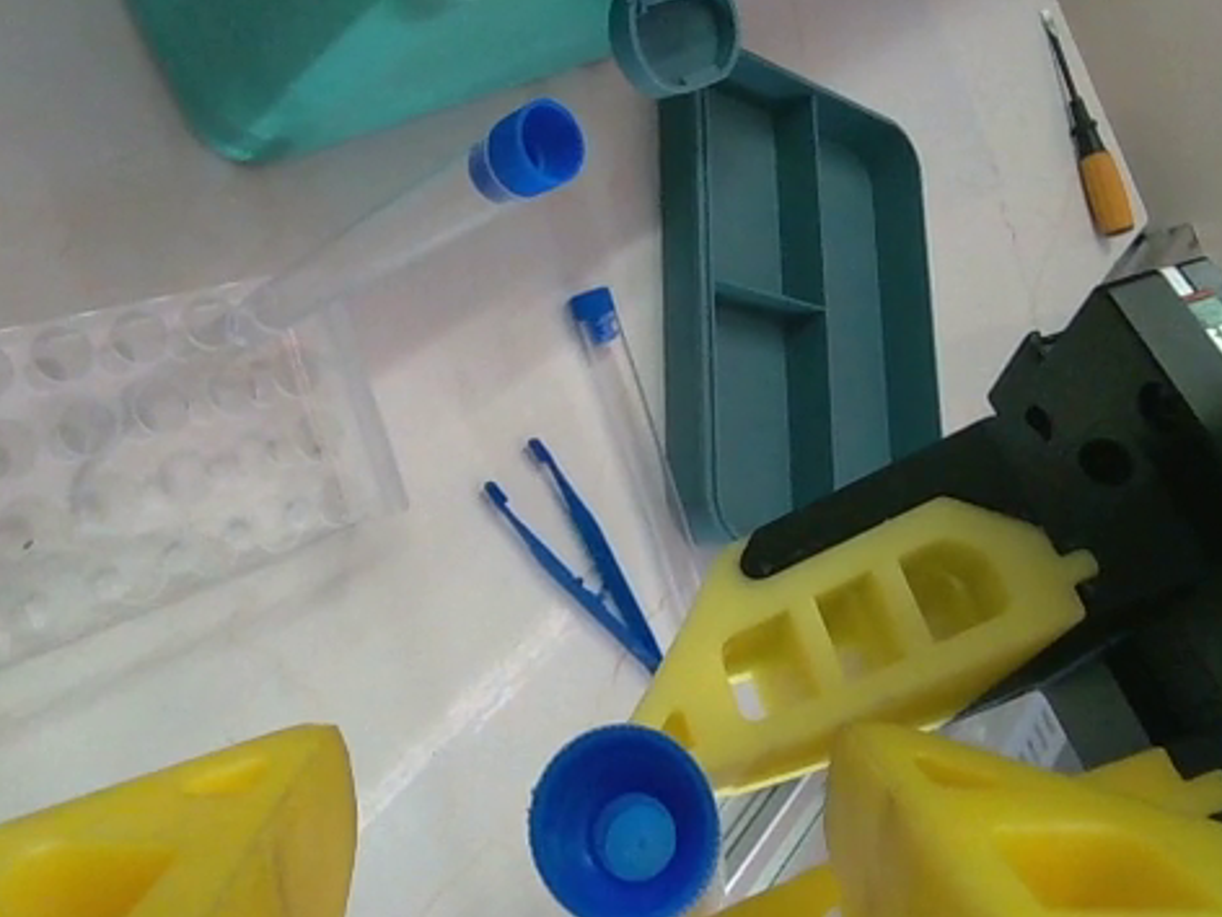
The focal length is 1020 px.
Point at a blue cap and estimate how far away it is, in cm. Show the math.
Pixel: (620, 825)
Endpoints: (529, 827), (718, 827)
Span in pixels = 718 − 529 = 189 px
Actual span ≈ 1.7 cm
Depth = focal length × actual span ÷ span in pixels = 1020 × 1.7 ÷ 189 = 9.2 cm
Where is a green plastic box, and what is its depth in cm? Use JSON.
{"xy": [293, 37], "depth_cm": 24.9}
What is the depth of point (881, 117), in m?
0.49
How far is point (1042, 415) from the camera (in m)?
0.14
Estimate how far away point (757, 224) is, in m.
0.46
